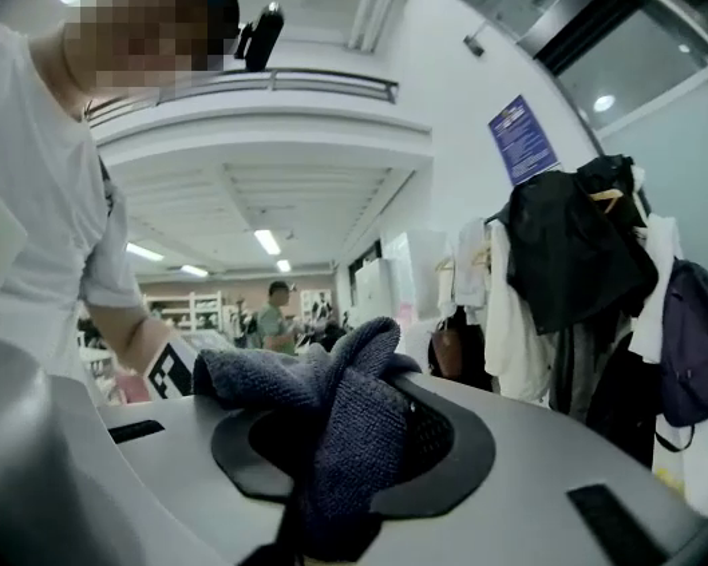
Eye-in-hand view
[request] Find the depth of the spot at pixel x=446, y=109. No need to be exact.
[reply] 4ft
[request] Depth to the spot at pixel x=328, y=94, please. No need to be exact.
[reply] 4ft
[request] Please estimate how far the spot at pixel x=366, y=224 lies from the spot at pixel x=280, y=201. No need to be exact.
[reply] 4ft
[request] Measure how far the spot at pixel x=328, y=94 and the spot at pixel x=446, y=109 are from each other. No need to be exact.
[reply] 3ft
